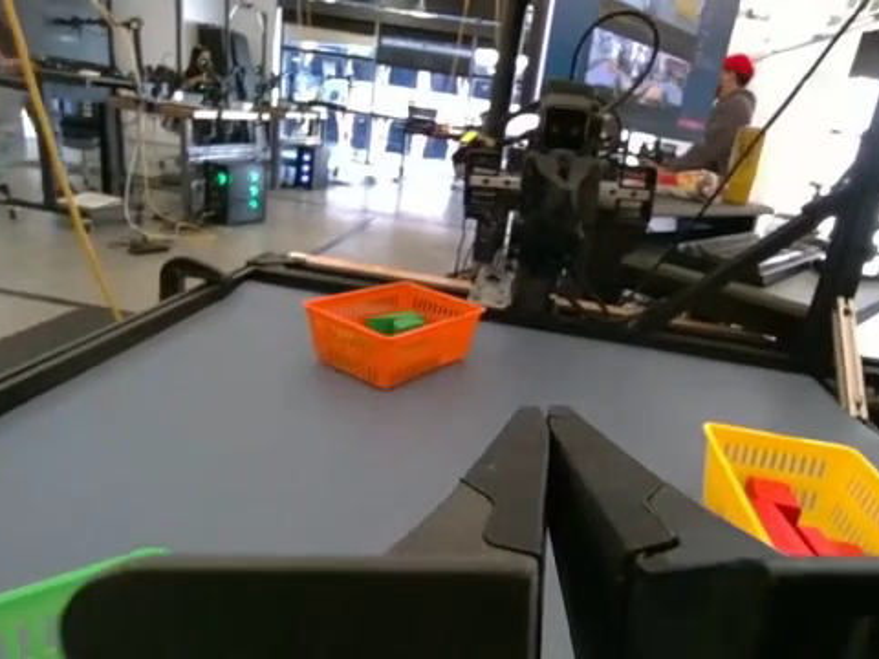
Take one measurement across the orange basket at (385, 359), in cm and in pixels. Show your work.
Real size: about 16.5 cm
Opposite edges: (315, 350), (480, 317)
Apparent size = sqrt((480 - 315)^2 + (350 - 317)^2) = 168 px
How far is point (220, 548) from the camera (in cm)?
32.6
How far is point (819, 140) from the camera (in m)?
3.223
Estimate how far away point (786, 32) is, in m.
3.196
